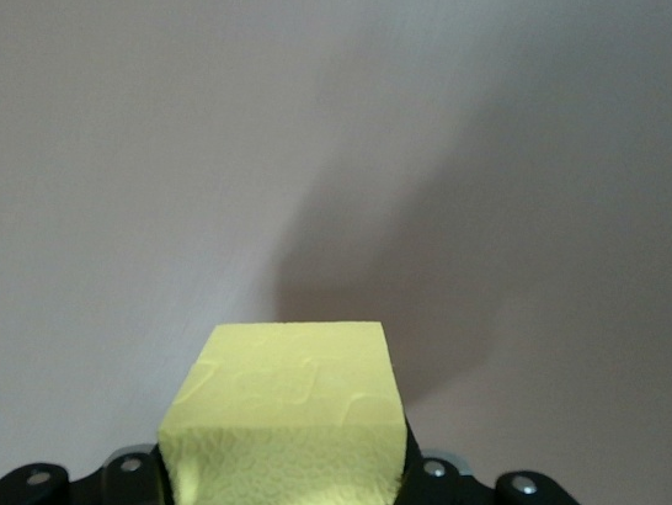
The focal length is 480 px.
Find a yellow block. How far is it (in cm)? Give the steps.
Position in the image: (284, 426)
Edge pixels: (159, 434), (405, 434)
Span in pixels = 405 − 159 = 246 px
Real span ≈ 5.8 cm
Depth = focal length × real span / span in pixels = 480 × 5.8 / 246 = 11.3 cm
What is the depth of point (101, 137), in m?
0.204
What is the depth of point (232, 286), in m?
0.209
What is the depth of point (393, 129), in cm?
19.2
